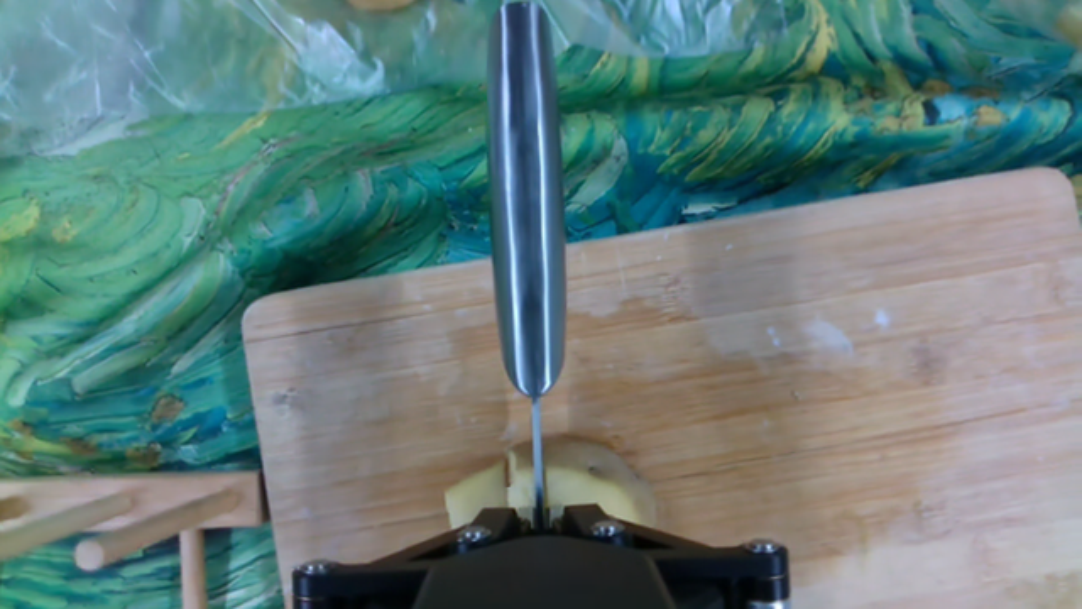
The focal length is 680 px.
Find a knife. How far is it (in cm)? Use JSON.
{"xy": [528, 203], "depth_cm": 13.4}
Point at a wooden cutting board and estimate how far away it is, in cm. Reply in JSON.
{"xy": [846, 389], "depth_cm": 27.8}
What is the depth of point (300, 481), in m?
0.28
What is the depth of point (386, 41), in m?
0.30
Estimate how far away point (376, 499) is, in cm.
27.4
